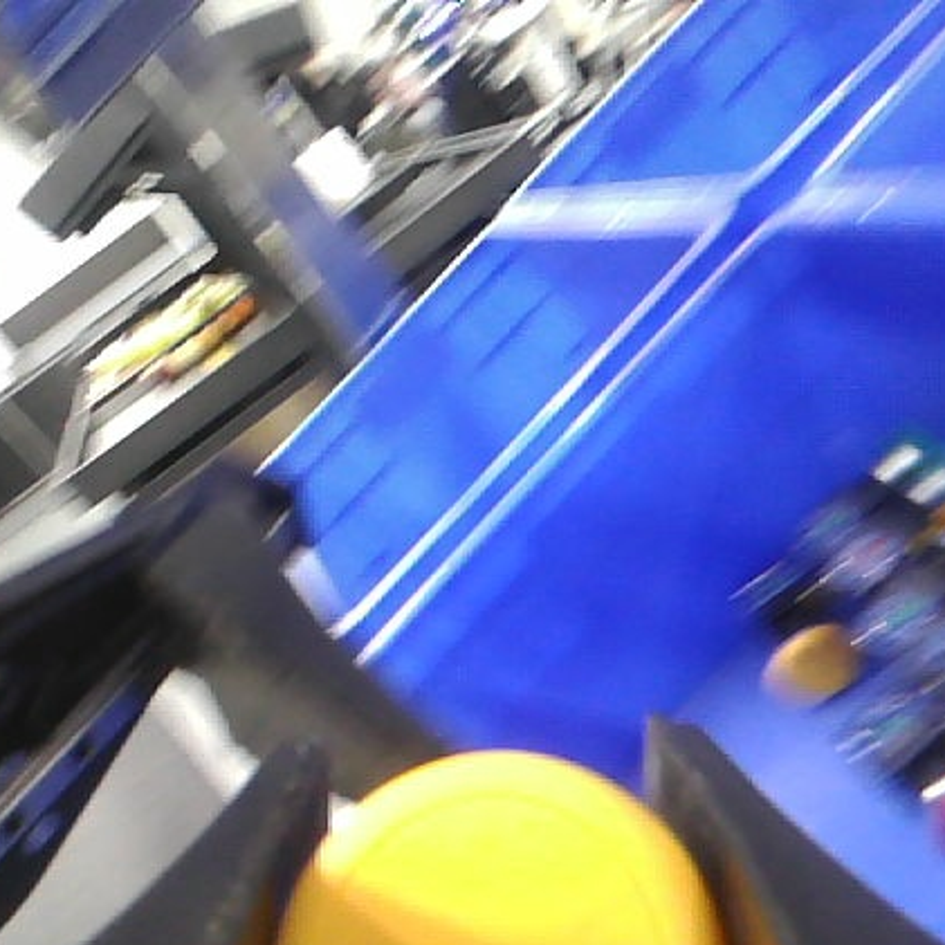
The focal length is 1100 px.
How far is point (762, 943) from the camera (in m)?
0.077
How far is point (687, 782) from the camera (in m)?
0.100
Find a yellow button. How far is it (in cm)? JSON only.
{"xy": [501, 921], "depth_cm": 8.7}
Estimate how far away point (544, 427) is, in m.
0.557
